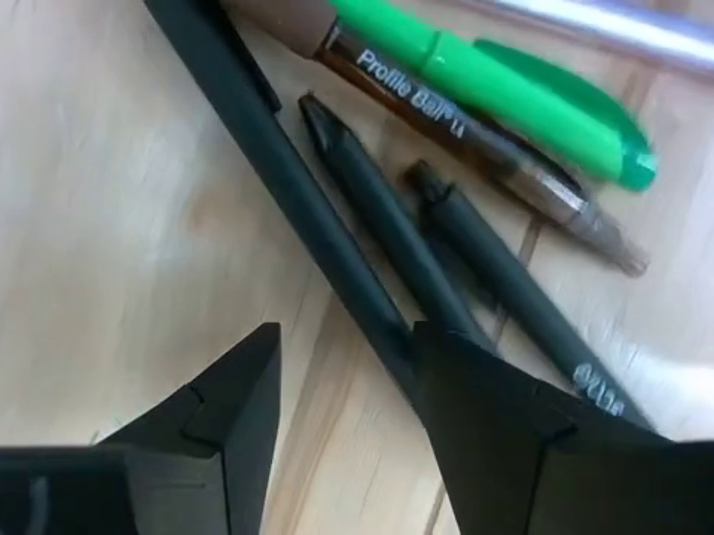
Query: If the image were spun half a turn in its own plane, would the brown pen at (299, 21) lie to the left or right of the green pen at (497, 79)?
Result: Right.
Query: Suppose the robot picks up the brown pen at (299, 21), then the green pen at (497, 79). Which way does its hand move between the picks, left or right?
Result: Right.
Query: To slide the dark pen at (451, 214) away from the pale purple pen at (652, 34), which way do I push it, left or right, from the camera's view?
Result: Left.
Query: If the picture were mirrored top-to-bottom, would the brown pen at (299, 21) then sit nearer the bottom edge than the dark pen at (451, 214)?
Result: Yes.
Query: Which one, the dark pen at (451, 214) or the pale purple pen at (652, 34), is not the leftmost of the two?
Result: The pale purple pen.
